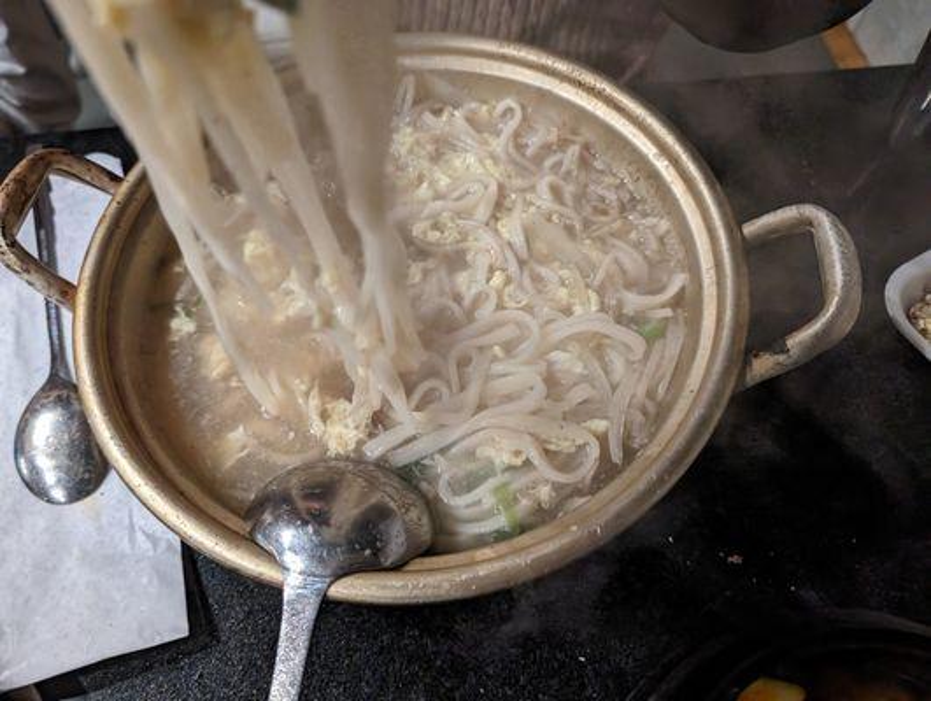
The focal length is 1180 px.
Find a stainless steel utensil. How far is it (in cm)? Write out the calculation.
Position in the image: (56, 407)
Edge pixels: (42, 186), (63, 502)
Apparent size = √((63 − 42)² + (502 − 186)²) = 317 px
Real size ≈ 15.2 cm
Distance from the camera = focal length × real size ÷ apparent size = 1180 × 15.2 ÷ 317 = 56.6 cm
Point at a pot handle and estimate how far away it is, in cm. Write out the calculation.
Position in the image: (830, 288)
Edge pixels: (796, 367), (821, 207)
Apparent size = √((821 − 796)² + (367 − 207)²) = 162 px
Real size ≈ 6.8 cm
Distance from the camera = focal length × real size ÷ apparent size = 1180 × 6.8 ÷ 162 = 49.5 cm
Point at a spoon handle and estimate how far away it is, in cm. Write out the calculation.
Position in the image: (53, 265)
Edge pixels: (41, 186), (62, 377)
Apparent size = √((62 − 41)² + (377 − 186)²) = 192 px
Real size ≈ 10.1 cm
Distance from the camera = focal length × real size ÷ apparent size = 1180 × 10.1 ÷ 192 = 62.1 cm
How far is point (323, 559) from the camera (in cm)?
47.5
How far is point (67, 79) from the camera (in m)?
0.784
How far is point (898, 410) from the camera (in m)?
0.584
